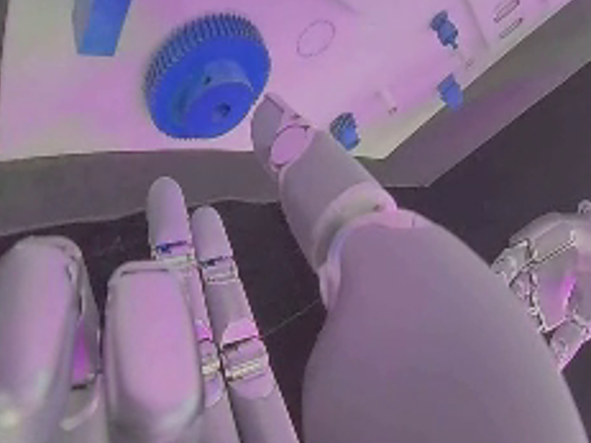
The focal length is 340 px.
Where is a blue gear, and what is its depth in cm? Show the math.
Position in the image: (203, 83)
Opposite edges: (208, 16), (208, 136)
Size in pixels = 136 − 16 = 120 px
Real size ≈ 4.7 cm
Depth = focal length × real size ÷ size in pixels = 340 × 4.7 ÷ 120 = 13.3 cm
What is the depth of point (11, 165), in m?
0.124
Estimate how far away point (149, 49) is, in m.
0.124
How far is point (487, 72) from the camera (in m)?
0.338
